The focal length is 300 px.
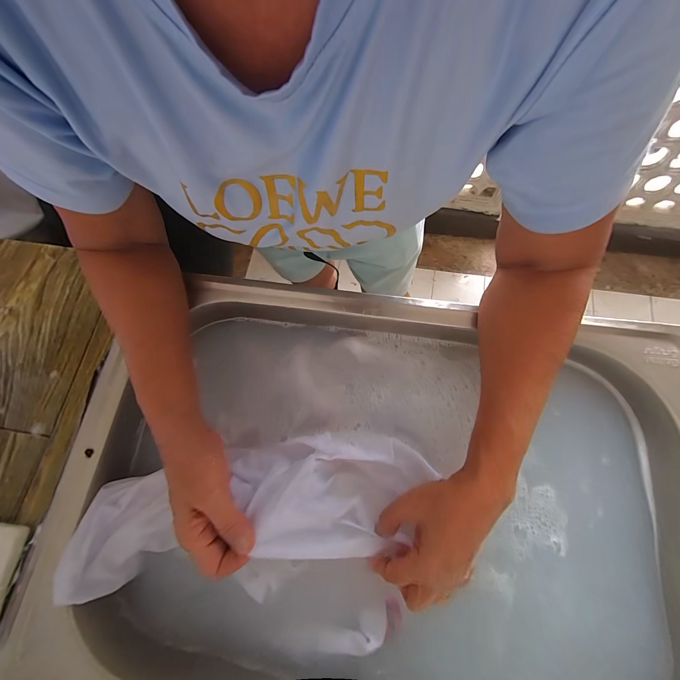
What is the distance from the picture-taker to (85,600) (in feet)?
0.871

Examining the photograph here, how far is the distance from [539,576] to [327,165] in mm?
392

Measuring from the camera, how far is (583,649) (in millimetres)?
253

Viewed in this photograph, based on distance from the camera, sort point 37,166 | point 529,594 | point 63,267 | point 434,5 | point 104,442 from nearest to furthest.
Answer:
point 434,5 < point 37,166 < point 529,594 < point 104,442 < point 63,267

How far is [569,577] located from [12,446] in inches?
22.05

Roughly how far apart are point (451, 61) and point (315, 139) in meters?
0.075

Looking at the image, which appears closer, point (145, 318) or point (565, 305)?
point (565, 305)

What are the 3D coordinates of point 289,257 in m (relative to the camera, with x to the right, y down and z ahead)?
(-0.101, -0.163, 0.585)

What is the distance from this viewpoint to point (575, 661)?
25.2 cm

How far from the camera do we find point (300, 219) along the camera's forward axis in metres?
0.225

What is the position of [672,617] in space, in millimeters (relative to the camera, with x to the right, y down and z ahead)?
(285, 237, 254)

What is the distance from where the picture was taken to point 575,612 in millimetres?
263

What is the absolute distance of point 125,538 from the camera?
28.0cm

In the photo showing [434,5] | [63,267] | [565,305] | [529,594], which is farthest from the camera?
[63,267]

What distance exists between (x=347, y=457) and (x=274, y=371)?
0.133 metres

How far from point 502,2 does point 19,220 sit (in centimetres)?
118.6

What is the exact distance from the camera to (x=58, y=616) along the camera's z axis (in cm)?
26.6

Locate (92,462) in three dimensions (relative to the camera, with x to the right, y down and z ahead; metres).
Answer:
(-0.250, 0.123, 0.299)

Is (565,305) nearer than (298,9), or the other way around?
(298,9)

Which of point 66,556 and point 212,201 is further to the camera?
point 66,556

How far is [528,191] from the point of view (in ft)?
0.673

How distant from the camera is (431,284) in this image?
121.6 cm

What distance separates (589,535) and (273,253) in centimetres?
58.8
